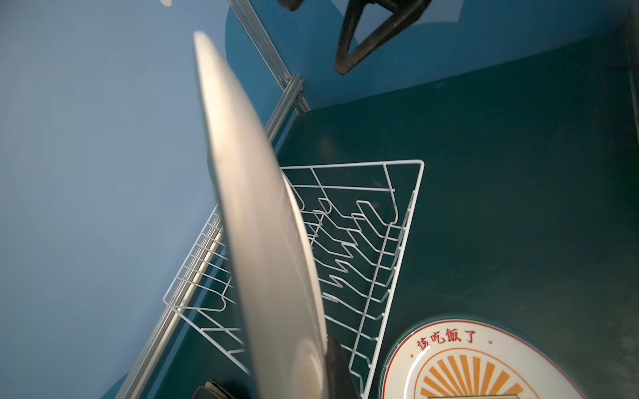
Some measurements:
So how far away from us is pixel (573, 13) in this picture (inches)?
Roughly 15.9 in from the viewpoint.
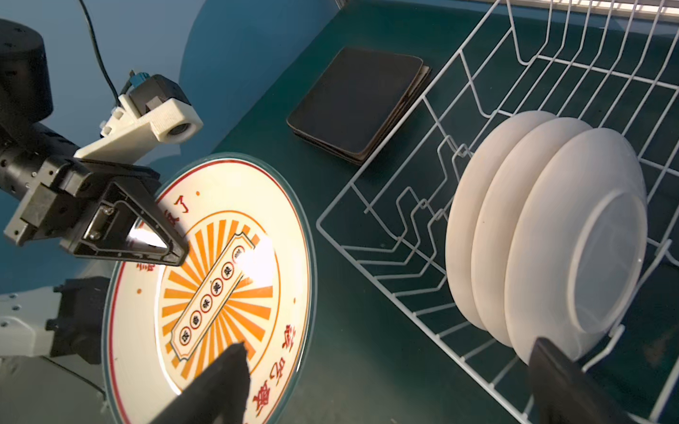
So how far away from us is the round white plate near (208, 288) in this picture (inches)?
Roughly 10.5 in from the viewpoint.
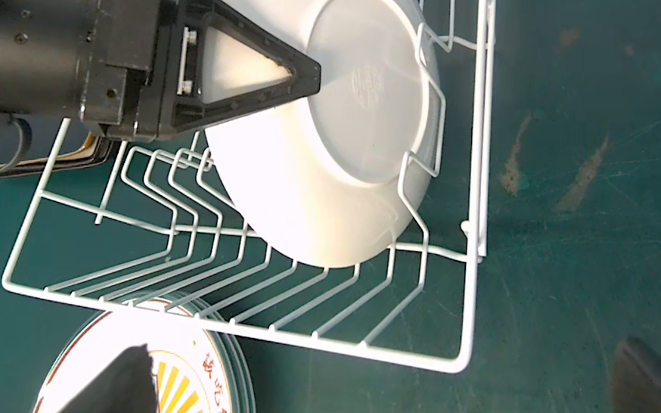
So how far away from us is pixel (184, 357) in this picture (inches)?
Roughly 16.8 in from the viewpoint.
